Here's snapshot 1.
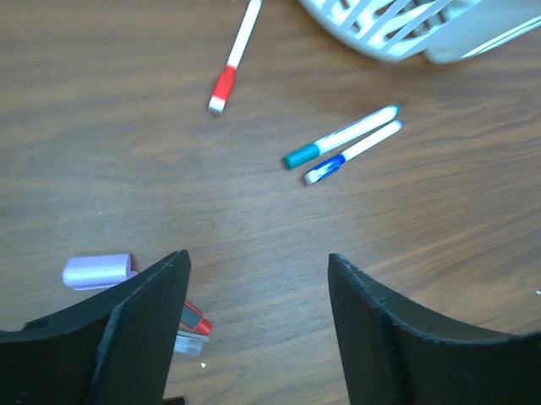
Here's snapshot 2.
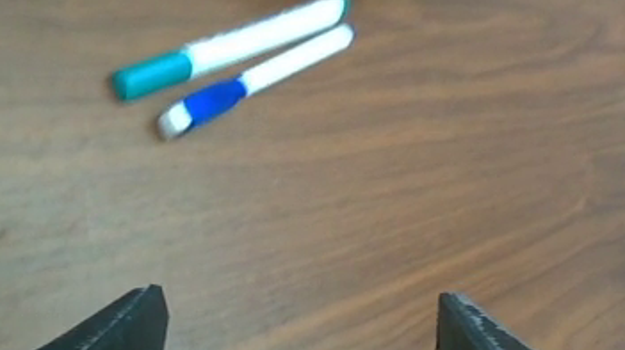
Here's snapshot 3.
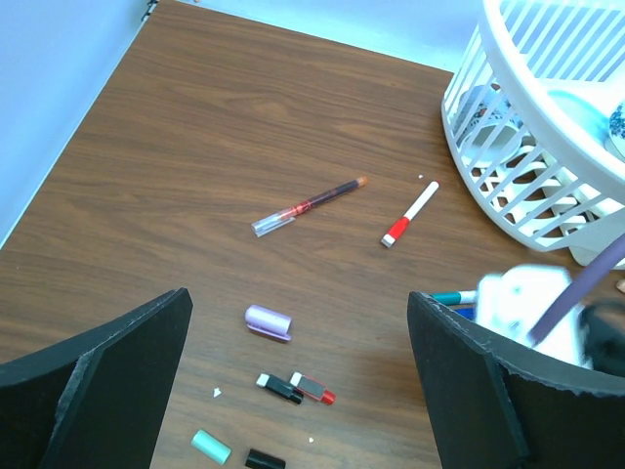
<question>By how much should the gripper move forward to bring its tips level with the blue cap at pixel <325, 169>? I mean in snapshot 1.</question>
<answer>12.7 centimetres.</answer>
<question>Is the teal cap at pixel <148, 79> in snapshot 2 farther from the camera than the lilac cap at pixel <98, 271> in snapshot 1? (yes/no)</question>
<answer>Yes.</answer>
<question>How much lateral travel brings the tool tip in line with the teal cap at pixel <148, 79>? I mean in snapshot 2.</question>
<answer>Left: 6.2 centimetres.</answer>
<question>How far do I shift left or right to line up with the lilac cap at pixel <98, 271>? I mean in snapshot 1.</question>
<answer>Left: 11.0 centimetres.</answer>
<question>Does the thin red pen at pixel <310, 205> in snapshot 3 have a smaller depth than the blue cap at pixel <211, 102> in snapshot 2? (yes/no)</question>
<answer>No.</answer>
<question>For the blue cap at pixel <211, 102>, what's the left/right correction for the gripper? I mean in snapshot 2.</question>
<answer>Left: 4.0 centimetres.</answer>
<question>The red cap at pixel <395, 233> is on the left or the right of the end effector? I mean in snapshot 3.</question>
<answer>Right.</answer>
